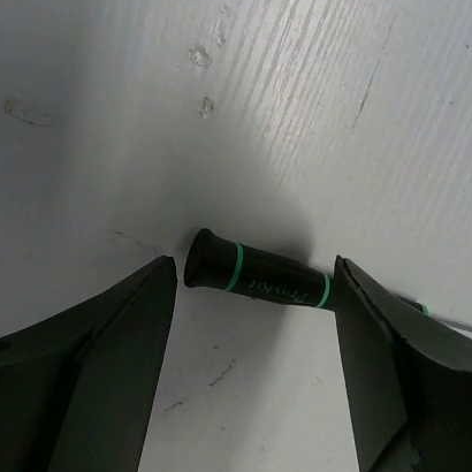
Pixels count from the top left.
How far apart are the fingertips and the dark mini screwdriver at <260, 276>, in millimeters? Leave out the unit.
4
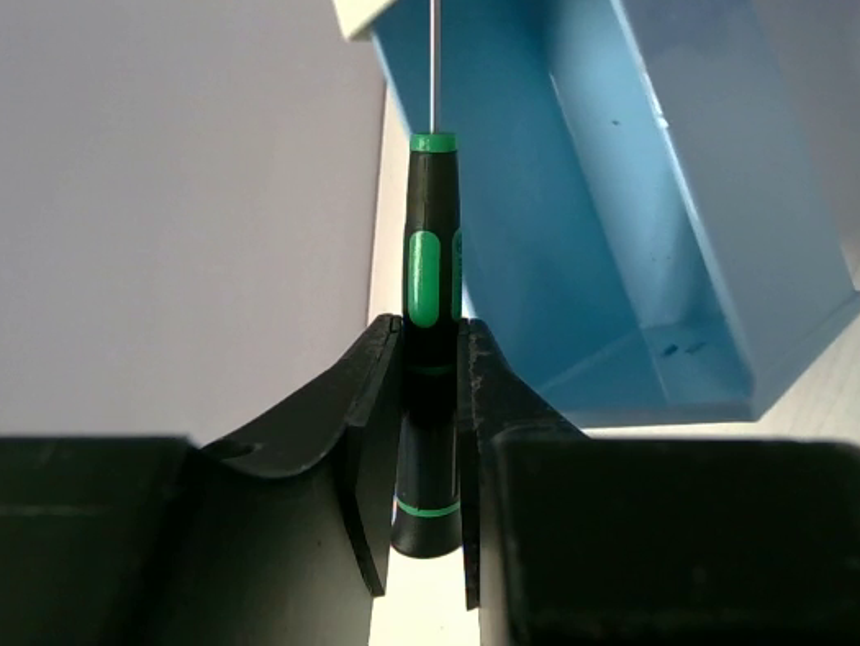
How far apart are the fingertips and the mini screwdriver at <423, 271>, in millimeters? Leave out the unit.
20
